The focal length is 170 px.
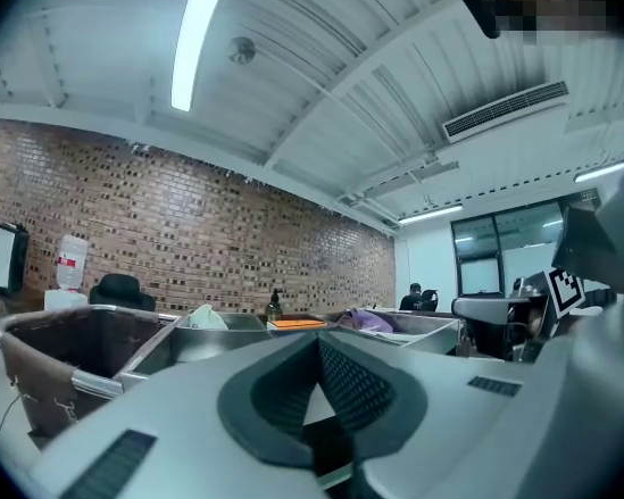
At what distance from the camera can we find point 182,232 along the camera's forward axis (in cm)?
225.5

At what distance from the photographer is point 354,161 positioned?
3.40 meters

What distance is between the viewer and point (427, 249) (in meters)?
4.91

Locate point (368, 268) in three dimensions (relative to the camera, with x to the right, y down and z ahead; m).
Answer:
(1.639, 0.562, 4.799)

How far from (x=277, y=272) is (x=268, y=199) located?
142.2 cm

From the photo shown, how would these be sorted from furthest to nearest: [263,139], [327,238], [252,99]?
[327,238] → [263,139] → [252,99]

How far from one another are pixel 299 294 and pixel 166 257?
2.35m

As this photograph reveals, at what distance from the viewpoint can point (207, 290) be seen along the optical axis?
235.4 cm

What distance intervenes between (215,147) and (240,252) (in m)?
2.05

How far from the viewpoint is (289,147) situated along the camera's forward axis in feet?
9.33

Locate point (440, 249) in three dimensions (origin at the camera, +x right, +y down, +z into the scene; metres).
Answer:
(4.041, 0.007, 4.646)

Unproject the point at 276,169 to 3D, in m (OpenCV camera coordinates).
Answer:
(-0.783, -1.750, 3.555)

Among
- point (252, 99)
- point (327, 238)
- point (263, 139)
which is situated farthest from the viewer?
point (327, 238)

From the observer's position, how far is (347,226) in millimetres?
4527

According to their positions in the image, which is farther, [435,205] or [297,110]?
[435,205]

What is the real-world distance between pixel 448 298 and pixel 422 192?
319.3 centimetres

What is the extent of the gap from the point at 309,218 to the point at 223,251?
6.433ft

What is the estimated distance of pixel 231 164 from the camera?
2.83 meters

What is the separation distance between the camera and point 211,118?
2.31 m

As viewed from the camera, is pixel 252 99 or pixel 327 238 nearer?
pixel 252 99

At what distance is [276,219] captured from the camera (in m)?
3.29

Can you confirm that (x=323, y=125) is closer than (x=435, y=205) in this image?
Yes

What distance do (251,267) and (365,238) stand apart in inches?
134.20
